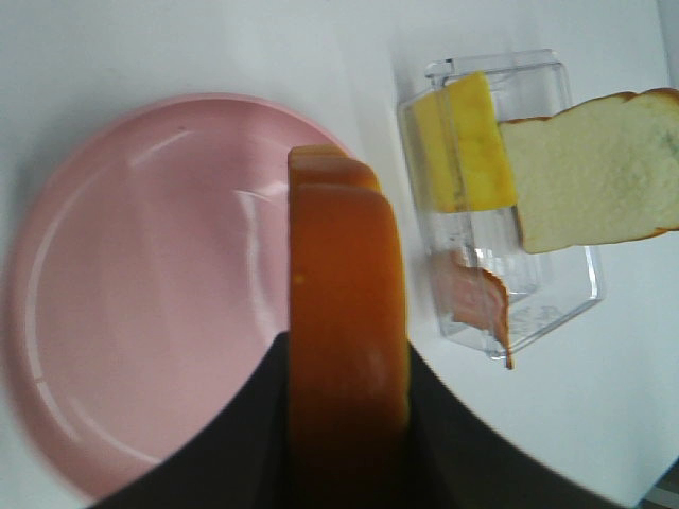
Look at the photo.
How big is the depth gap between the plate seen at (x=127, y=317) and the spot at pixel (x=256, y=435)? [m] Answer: Something like 0.178 m.
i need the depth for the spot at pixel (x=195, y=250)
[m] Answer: Roughly 0.276 m from the viewpoint.
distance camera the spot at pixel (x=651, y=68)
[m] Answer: That's 0.568 m.
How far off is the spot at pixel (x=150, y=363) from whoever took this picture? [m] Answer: About 0.260 m.
